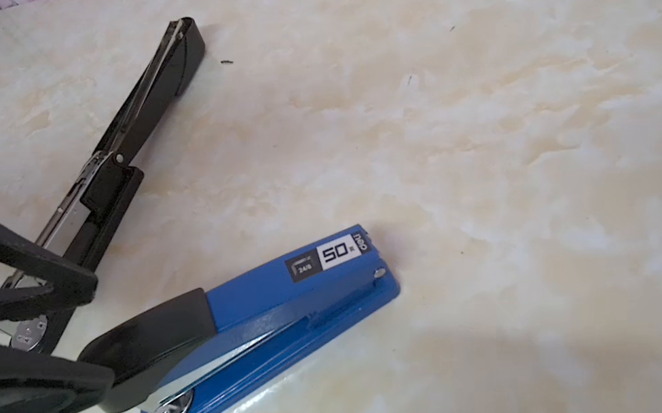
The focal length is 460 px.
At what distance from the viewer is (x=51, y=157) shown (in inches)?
16.47

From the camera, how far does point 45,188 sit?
15.54 inches

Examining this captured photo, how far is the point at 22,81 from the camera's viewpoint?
1.724 ft

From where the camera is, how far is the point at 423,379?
0.206 meters

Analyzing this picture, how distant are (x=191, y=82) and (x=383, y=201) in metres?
0.227

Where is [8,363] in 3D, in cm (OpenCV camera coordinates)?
(-9.7, 4.4, 13.0)

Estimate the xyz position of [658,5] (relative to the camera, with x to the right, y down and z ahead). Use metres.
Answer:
(0.188, -0.107, 0.281)

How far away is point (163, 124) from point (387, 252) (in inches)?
9.30

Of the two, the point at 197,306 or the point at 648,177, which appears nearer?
the point at 197,306

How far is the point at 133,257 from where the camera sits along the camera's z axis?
313 millimetres

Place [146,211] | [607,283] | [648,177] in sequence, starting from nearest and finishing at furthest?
[607,283]
[648,177]
[146,211]

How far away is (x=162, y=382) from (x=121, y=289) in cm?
12.8

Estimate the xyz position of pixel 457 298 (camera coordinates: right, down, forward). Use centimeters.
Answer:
(6.2, 4.3, 22.2)

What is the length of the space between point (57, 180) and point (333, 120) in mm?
255

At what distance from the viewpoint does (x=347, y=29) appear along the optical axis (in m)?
0.370

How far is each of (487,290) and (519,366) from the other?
3.7cm

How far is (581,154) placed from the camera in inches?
9.61

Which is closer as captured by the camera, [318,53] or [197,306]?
[197,306]

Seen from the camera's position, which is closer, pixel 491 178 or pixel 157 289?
pixel 491 178

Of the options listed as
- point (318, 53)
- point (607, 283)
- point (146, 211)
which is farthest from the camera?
point (318, 53)

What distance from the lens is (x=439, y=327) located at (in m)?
0.217

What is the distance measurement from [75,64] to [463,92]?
42.1cm

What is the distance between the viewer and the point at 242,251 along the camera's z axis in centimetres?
28.3
